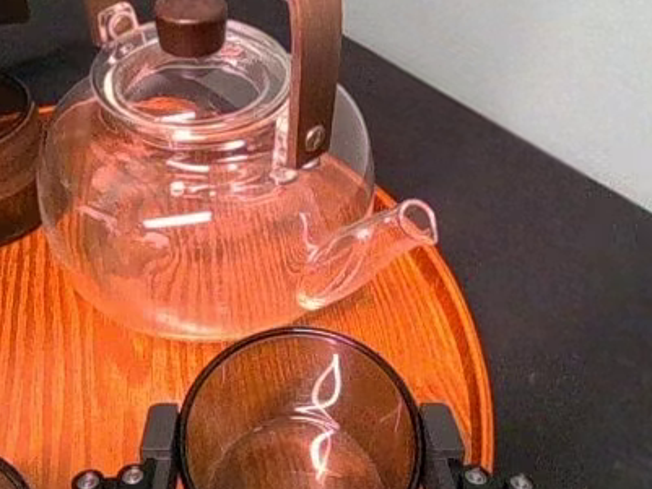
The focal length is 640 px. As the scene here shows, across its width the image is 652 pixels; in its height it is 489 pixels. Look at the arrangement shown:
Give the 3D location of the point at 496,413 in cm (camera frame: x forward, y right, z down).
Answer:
(25.6, 6.6, 6.6)

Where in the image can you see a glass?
(298, 441)

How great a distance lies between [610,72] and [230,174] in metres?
0.223

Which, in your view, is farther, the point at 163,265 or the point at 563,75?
the point at 563,75

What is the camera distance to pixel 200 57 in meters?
0.229

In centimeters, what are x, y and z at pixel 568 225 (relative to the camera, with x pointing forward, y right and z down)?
(33.8, 12.4, -1.0)

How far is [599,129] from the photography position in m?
0.358

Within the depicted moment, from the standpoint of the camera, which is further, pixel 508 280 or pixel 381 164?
pixel 381 164

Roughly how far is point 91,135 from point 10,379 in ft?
0.335

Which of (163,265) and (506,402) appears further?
(506,402)

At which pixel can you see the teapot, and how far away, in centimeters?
(200,182), 22.2 centimeters

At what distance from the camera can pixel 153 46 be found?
238mm

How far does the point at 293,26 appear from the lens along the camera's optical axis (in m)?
0.181

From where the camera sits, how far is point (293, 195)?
0.229 m

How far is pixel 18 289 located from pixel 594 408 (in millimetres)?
248

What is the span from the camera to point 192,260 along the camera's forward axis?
22.9 centimetres

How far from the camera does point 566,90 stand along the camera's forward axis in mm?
362

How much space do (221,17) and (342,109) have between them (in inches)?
2.53

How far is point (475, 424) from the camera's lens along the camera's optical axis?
23.9 cm
